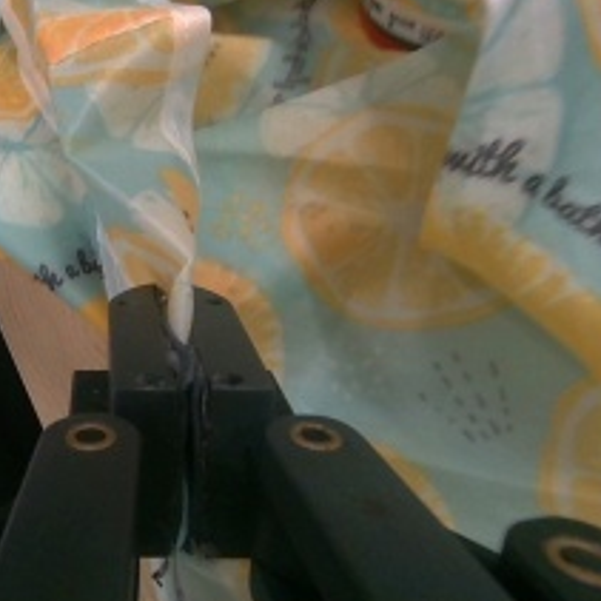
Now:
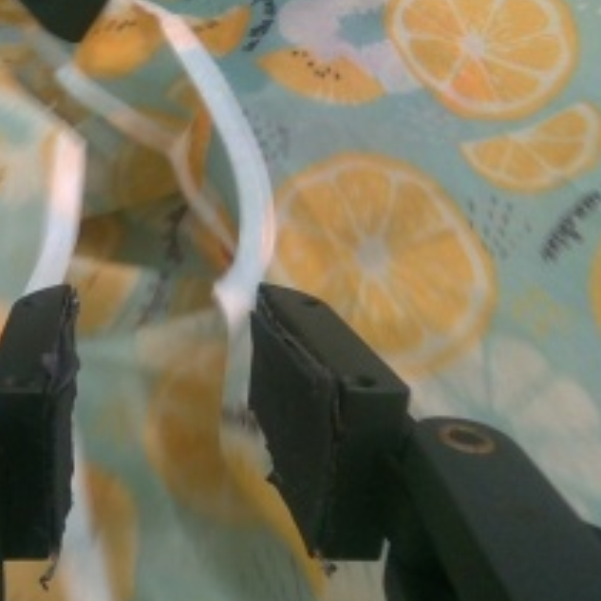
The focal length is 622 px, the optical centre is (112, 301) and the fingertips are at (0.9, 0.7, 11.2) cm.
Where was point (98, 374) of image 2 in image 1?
[218, 169]
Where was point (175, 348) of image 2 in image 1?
[310, 131]
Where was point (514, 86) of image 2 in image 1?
out of view
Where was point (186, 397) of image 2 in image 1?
[328, 185]
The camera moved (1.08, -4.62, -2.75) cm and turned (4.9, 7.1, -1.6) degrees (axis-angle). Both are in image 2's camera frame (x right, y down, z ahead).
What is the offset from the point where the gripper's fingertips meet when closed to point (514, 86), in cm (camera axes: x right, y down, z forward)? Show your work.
Same point in image 1: out of view, so can't triangulate
Depth by eye ≈ 16.7 cm
Right of the camera = (x − centre x) × depth / focal length = (514 − 112) × 16.7 / 622 = 10.8 cm
Down from the camera = (y − centre y) × depth / focal length = (86 − 301) × 16.7 / 622 = -5.8 cm
Offset = (right, down, depth) − fingertips = (10.8, -5.8, 16.7) − (0.9, 0.7, 11.2) = (9.9, -6.5, 5.5) cm
Would closing now pinch that exact spot? no
